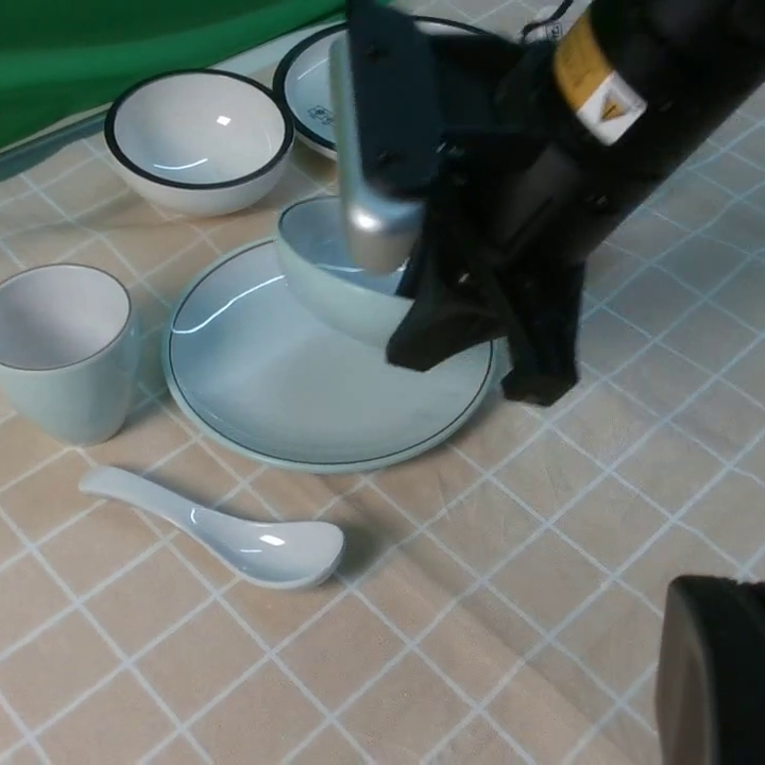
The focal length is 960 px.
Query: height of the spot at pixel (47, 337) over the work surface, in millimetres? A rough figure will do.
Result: 47
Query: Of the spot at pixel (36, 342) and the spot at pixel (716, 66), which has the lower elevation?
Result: spot at pixel (36, 342)
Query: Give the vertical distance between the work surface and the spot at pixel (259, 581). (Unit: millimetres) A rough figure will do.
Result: 17
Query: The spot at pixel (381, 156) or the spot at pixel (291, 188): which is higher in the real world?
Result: spot at pixel (381, 156)
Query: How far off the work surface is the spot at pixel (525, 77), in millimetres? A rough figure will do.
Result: 236
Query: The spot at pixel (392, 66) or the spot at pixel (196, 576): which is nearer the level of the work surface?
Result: spot at pixel (196, 576)
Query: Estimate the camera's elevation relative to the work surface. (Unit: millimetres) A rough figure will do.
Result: 395
